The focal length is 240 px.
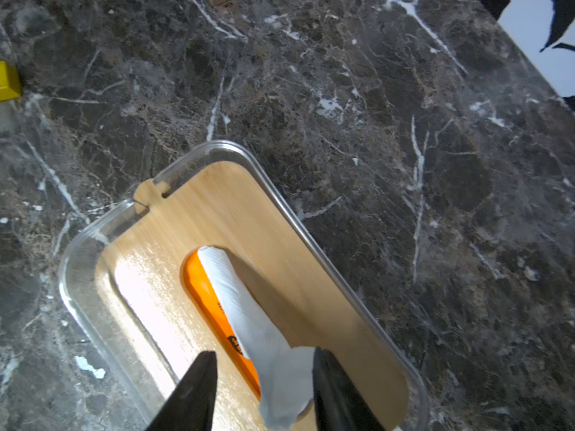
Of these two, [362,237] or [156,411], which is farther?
[362,237]

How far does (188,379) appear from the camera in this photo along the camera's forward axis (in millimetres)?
71

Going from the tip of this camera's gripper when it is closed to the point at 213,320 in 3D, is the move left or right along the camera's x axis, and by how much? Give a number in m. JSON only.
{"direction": "left", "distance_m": 0.035}

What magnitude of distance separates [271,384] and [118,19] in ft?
1.167

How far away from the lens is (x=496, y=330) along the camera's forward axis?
0.259 metres

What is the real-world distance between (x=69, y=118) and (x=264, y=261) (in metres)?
0.250

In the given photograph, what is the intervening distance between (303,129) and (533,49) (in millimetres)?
321

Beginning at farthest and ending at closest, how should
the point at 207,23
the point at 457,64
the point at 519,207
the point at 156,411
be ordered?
the point at 457,64 > the point at 519,207 > the point at 207,23 > the point at 156,411

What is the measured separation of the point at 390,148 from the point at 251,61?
17.6 cm

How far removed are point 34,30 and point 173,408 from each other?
375mm

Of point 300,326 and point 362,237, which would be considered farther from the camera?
point 362,237

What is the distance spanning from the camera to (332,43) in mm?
288

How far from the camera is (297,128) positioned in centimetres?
26.2

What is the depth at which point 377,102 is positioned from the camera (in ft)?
0.930

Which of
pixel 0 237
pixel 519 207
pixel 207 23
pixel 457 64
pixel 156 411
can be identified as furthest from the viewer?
pixel 457 64

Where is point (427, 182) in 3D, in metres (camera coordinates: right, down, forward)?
(0.146, -0.032, 0.276)

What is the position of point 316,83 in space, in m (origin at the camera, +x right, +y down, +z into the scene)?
(0.030, -0.136, 0.275)

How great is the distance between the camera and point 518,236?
0.924 feet

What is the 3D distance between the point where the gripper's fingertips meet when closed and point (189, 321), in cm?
6.1

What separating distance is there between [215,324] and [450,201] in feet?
0.868

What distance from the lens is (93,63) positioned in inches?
9.34

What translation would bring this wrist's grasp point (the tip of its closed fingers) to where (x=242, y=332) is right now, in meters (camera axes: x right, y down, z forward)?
(-0.016, 0.008, 0.037)

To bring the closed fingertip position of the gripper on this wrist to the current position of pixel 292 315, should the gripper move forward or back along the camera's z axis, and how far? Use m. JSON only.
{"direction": "forward", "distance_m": 0.047}

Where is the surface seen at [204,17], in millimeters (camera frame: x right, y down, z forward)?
(-94, -207, 267)

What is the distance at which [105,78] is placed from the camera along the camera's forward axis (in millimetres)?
236

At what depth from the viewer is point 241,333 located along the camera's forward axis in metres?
0.130

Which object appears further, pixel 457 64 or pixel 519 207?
pixel 457 64
